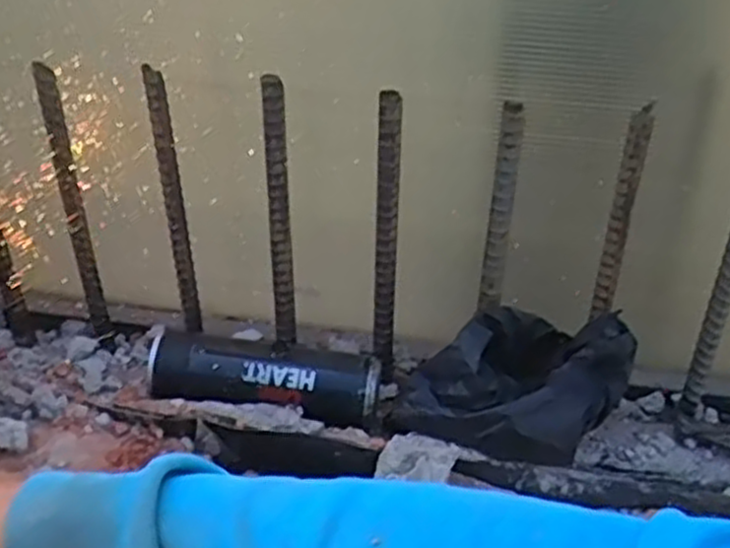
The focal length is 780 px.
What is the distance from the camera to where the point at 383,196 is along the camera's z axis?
71.9cm

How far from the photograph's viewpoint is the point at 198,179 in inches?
32.43

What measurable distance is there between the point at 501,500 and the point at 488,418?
1.241ft

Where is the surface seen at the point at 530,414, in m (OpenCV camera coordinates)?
(0.147, 0.125, 0.697)

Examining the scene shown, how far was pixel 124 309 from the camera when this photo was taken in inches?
36.67

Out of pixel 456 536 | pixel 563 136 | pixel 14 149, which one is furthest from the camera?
pixel 14 149

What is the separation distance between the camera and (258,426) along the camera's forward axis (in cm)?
72.4

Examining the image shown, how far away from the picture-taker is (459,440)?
0.718 m

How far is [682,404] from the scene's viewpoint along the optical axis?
2.632 feet

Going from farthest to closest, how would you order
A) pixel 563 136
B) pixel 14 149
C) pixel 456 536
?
1. pixel 14 149
2. pixel 563 136
3. pixel 456 536

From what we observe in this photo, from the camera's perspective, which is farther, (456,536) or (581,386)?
(581,386)

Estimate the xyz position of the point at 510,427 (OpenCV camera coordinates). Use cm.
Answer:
(12.8, 13.5, 69.0)

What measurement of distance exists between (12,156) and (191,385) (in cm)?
30.1

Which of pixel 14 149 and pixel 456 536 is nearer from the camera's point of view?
pixel 456 536

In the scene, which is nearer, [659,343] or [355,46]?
[355,46]

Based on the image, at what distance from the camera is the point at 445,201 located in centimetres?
81.9

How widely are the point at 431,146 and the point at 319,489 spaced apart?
1.691 feet

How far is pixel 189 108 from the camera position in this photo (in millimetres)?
767

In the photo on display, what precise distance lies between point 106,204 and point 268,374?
27.1 centimetres

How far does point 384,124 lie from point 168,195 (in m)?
0.224

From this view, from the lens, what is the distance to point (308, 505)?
324 millimetres

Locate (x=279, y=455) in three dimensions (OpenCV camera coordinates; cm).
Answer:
(-8.0, 17.0, 72.9)

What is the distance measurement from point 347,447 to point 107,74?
1.433 feet
